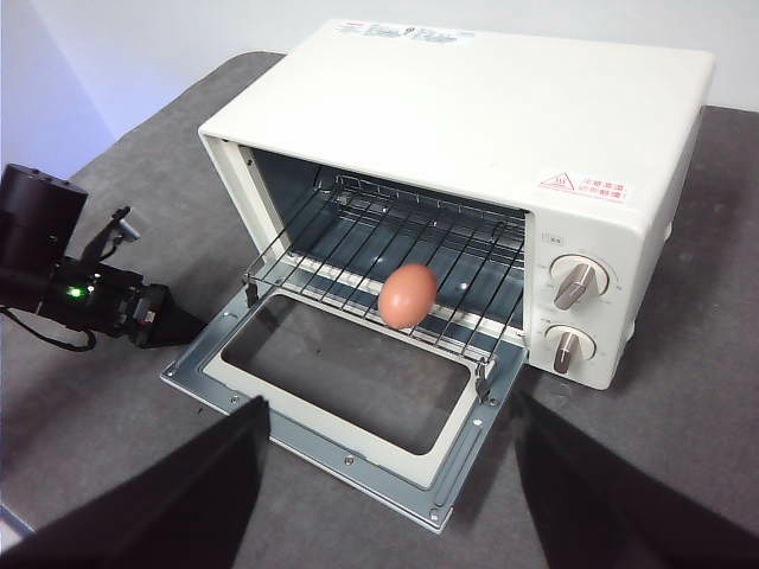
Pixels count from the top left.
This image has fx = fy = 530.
**Question:** Which direction, left or right, aligns the end effector with the red-and-white warning sticker at column 584, row 185?
**Answer:** Right.

**Question:** Along the approach axis only, how far from the fingertips to the red-and-white warning sticker at column 584, row 185, in cm?
**Answer:** 22.1 centimeters.

